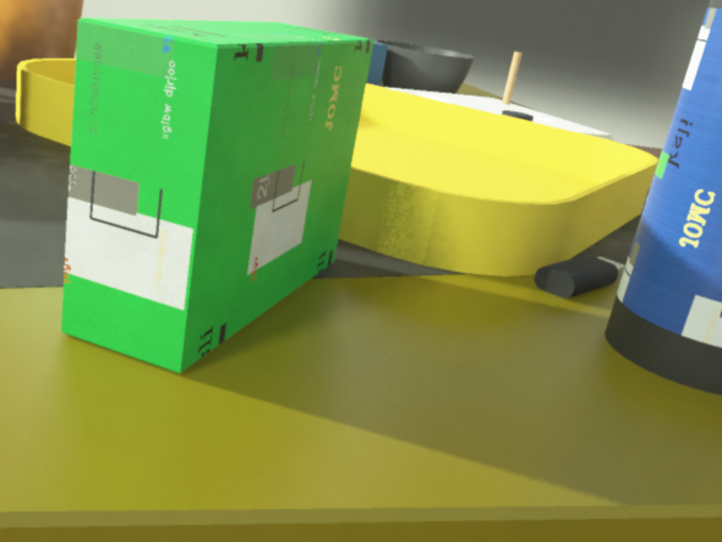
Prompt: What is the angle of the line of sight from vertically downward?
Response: 71°.

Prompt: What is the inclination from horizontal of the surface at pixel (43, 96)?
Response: 90°.

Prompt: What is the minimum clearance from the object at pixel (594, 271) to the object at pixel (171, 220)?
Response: 7.9cm.

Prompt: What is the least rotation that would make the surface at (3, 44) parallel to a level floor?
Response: 84°.

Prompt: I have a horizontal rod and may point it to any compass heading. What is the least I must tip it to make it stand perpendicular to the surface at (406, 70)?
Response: 16°.

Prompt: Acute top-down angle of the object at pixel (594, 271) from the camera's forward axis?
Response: 38°.

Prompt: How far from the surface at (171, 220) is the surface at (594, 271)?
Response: 19.2cm.

